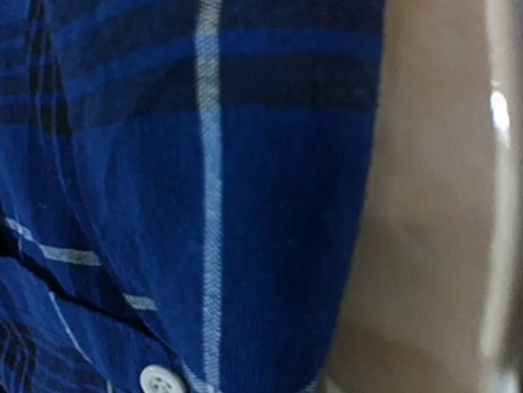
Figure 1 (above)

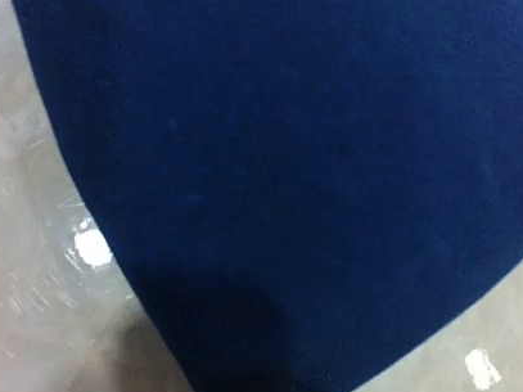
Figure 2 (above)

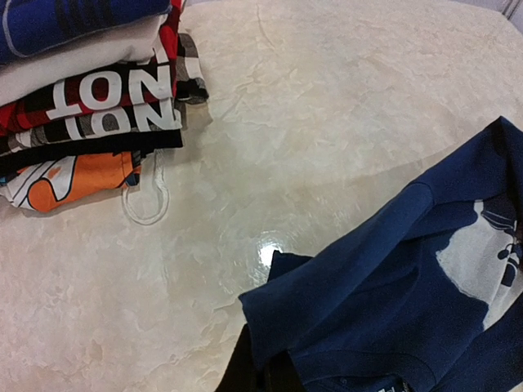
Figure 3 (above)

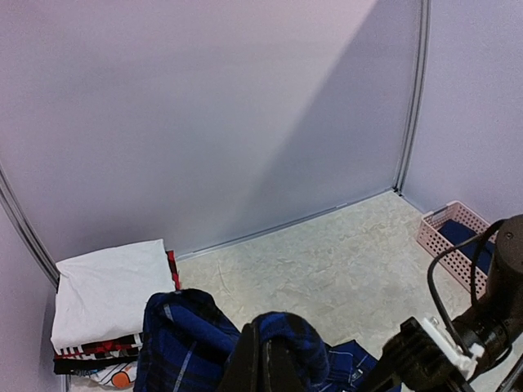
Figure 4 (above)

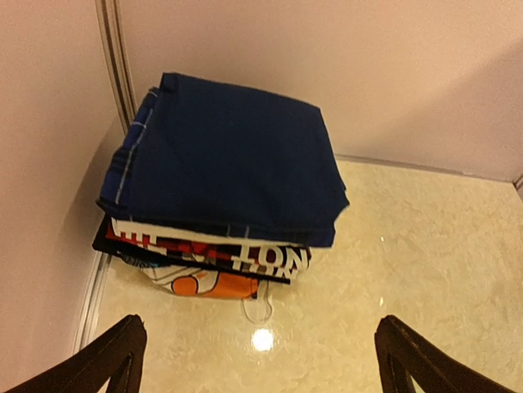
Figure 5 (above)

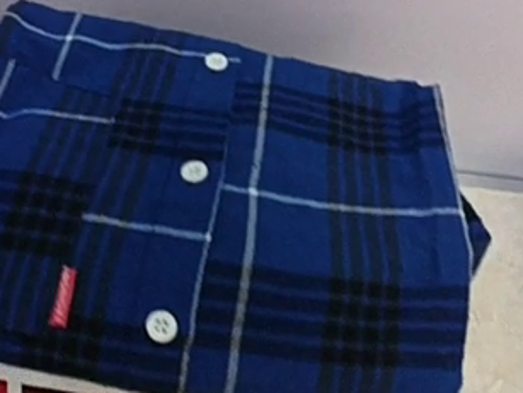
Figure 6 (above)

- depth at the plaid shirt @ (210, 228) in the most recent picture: 10 inches
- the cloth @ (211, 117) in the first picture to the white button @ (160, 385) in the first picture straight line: 3 inches
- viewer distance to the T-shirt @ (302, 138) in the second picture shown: 5 inches
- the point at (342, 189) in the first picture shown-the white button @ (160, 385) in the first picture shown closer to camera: the point at (342, 189) in the first picture shown
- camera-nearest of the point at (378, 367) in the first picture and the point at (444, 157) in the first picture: the point at (444, 157) in the first picture
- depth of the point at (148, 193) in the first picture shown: 3 inches
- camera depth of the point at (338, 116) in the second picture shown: 5 inches
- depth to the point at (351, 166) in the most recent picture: 12 inches
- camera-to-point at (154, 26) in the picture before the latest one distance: 16 inches
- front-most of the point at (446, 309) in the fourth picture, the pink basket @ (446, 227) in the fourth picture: the point at (446, 309) in the fourth picture
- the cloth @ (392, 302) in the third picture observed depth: 8 inches
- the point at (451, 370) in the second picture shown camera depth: 5 inches
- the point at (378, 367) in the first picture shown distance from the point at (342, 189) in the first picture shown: 2 inches
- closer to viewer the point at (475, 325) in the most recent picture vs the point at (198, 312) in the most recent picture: the point at (198, 312) in the most recent picture
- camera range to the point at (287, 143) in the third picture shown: 11 inches
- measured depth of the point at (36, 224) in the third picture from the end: 21 inches
